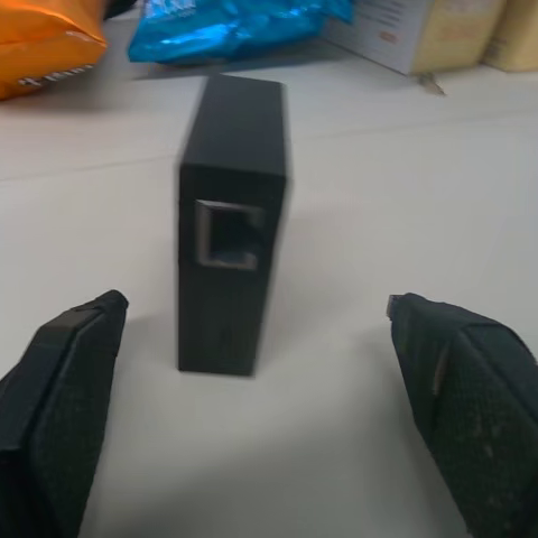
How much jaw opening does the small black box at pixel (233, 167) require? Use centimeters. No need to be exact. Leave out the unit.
2
